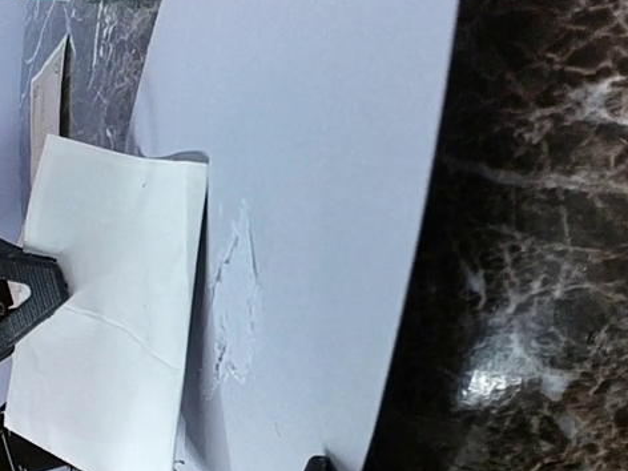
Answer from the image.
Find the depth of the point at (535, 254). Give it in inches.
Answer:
around 2.5 in
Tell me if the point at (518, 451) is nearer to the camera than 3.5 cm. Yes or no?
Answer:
no
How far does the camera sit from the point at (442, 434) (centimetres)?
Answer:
around 7.7 cm
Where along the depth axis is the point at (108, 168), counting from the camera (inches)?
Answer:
around 5.8 in
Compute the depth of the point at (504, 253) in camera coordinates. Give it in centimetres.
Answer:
around 6.6 cm
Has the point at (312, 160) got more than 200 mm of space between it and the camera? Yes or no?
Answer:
no
